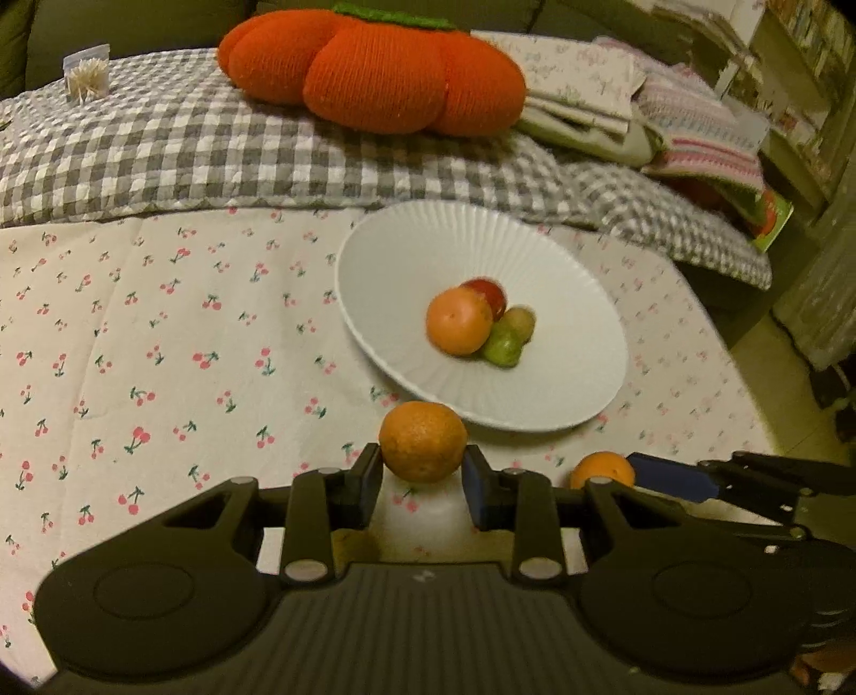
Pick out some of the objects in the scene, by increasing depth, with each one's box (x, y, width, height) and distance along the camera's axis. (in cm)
1. green fruit: [481, 321, 42, 46]; 25.2 cm
2. orange knitted pumpkin cushion: [217, 10, 308, 126]; 26.6 cm
3. checkered blanket: [0, 49, 770, 239]; 26.6 cm
4. red tomato: [461, 277, 46, 44]; 27.1 cm
5. green fruit: [500, 306, 36, 38]; 27.2 cm
6. white plate: [335, 201, 293, 231]; 27.6 cm
7. folded floral fabric: [473, 32, 166, 89]; 47.9 cm
8. folded floral fabric: [595, 38, 169, 155]; 48.3 cm

